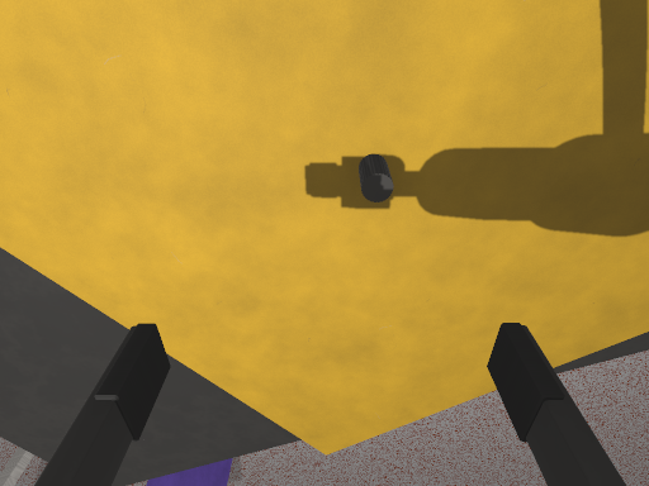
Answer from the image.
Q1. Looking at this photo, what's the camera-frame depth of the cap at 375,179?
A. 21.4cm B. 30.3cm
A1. A

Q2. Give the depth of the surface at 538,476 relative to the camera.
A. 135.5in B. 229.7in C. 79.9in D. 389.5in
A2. C

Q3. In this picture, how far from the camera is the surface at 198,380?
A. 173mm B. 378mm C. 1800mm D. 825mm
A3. B

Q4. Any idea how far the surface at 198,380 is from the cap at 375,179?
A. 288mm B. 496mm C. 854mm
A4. A

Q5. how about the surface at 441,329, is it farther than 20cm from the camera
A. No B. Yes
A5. B

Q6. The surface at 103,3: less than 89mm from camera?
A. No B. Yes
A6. A

